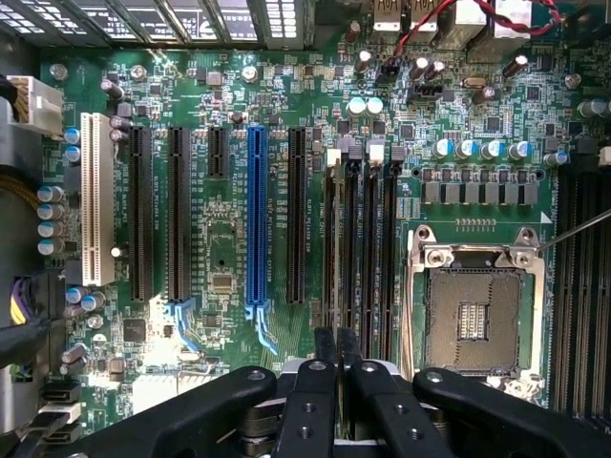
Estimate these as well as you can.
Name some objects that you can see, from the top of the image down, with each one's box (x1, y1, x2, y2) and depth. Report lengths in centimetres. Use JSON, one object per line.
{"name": "cylindrical capacitor", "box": [354, 50, 372, 73], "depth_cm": 18.3}
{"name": "cylindrical capacitor", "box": [502, 54, 529, 78], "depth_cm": 18.2}
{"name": "cylindrical capacitor", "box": [409, 57, 429, 80], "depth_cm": 18.4}
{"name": "cylindrical capacitor", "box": [424, 61, 445, 80], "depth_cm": 18.3}
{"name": "cylindrical capacitor", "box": [100, 79, 124, 100], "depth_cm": 18.5}
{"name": "cylindrical capacitor", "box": [472, 86, 495, 105], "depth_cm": 18.3}
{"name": "cylindrical capacitor", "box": [365, 97, 384, 118], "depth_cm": 18.8}
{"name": "white PCI slot", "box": [81, 113, 116, 286], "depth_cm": 18.1}
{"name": "black PCIe slot", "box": [128, 126, 154, 302], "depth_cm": 18.6}
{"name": "black PCIe slot", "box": [167, 127, 191, 302], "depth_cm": 18.9}
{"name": "black PCIe slot", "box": [286, 128, 306, 303], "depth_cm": 19.1}
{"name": "cylindrical capacitor", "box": [432, 138, 453, 159], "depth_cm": 18.9}
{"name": "cylindrical capacitor", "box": [481, 140, 503, 160], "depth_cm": 18.9}
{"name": "cylindrical capacitor", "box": [508, 141, 530, 160], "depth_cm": 18.9}
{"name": "cylindrical capacitor", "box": [37, 185, 64, 203], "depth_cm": 18.7}
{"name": "cylindrical capacitor", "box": [37, 203, 65, 220], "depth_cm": 18.7}
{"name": "cylindrical capacitor", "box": [37, 221, 65, 238], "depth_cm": 18.7}
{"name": "cylindrical capacitor", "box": [37, 238, 65, 256], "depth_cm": 18.8}
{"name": "cylindrical capacitor", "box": [81, 291, 105, 312], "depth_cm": 19.1}
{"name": "cylindrical capacitor", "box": [61, 343, 87, 364], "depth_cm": 19.5}

